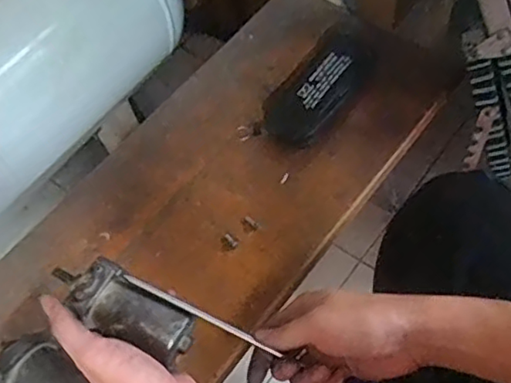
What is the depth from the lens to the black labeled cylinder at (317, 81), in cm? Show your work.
Opposite edges: (363, 42), (273, 140)
True size parallel to the image plane ≈ 15.5 cm
Size in the image = √((363 − 273)² + (140 − 42)²) = 133 px
Focal length ≈ 610 px
Depth = focal length × true size / size in the image = 610 × 15.5 / 133 = 71.1 cm
